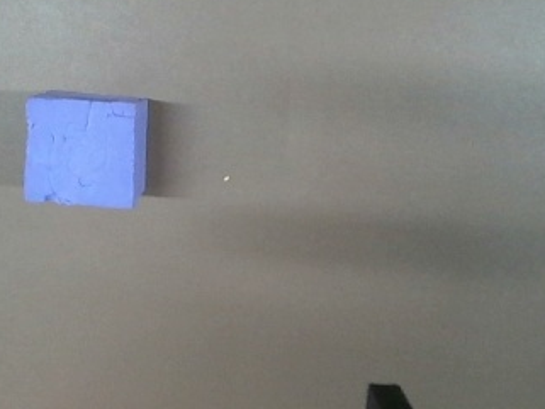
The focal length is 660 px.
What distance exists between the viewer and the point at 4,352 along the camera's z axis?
0.435 metres

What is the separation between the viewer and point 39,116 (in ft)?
1.137

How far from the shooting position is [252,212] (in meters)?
0.425

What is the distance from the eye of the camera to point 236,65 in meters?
0.404

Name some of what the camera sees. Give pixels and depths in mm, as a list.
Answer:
- purple cube [87, 153]: 352 mm

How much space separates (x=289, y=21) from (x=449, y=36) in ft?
0.322

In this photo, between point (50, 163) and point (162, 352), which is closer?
point (50, 163)

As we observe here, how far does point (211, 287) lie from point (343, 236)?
0.303 feet

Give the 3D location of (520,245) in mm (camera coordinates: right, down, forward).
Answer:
(159, 26, 441)

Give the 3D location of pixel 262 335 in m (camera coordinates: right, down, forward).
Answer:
(-0.008, 0.087, 0.444)

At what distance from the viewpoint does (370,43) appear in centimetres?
40.6

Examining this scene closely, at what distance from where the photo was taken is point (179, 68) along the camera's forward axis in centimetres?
40.1

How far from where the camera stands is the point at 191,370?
1.465ft

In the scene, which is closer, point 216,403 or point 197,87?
point 197,87

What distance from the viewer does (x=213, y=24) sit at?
0.397 m

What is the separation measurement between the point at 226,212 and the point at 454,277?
15.4cm

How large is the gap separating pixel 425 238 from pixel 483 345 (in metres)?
0.085

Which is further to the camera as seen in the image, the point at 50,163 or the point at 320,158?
the point at 320,158
